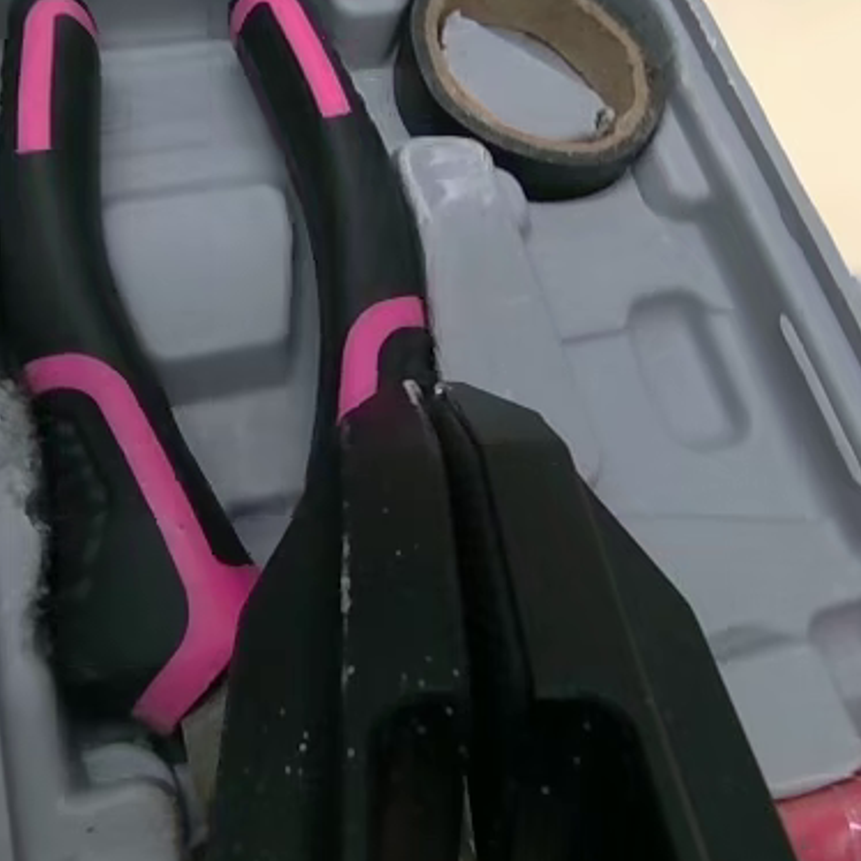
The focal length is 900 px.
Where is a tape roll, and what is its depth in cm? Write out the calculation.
Location: (539, 72)
Endpoints: (408, 11), (648, 138)
Size in the image = sqrt((648 - 408)^2 + (138 - 11)^2) = 272 px
Physical size ≈ 4.2 cm
Depth = focal length * physical size / size in the image = 900 * 4.2 / 272 = 13.9 cm
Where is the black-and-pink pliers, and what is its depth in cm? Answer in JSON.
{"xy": [107, 470], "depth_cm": 9.8}
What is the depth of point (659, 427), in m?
0.126
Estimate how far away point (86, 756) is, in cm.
9.2
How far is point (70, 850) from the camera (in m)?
0.084
